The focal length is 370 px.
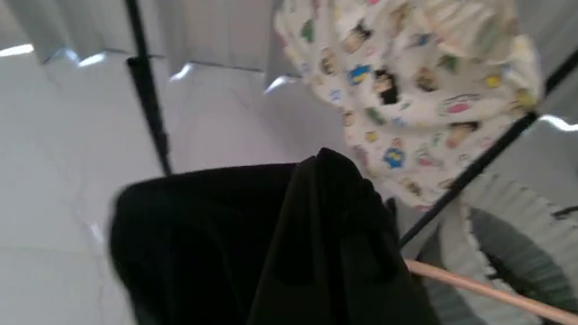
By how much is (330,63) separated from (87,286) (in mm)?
971

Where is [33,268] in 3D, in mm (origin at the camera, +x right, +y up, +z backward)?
(-777, -323, -1105)

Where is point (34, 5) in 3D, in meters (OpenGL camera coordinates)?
(-0.918, 0.570, -1.345)

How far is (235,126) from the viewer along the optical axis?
150.3cm

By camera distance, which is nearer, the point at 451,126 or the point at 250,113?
the point at 451,126

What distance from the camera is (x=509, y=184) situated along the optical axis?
973 millimetres

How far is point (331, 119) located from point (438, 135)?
3.274 ft

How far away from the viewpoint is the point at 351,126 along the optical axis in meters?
0.744

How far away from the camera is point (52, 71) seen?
1498 millimetres

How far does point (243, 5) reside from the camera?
1.309 meters

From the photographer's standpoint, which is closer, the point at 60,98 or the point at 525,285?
the point at 525,285

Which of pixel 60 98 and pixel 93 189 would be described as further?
pixel 60 98

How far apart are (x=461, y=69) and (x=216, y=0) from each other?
1.018m

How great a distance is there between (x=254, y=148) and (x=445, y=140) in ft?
3.119

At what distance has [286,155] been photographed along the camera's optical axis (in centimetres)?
145.6

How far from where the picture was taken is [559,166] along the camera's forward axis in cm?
163.5

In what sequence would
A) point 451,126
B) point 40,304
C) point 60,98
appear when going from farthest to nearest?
point 60,98, point 40,304, point 451,126

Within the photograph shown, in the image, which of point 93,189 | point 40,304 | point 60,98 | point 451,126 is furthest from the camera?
point 60,98

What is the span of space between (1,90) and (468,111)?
64.49 inches

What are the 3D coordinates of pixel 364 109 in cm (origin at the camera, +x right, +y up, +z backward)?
(14.2, 9.8, -69.6)

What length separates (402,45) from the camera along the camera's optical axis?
1.832ft

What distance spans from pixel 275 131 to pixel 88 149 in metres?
0.702

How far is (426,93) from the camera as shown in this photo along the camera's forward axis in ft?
1.968
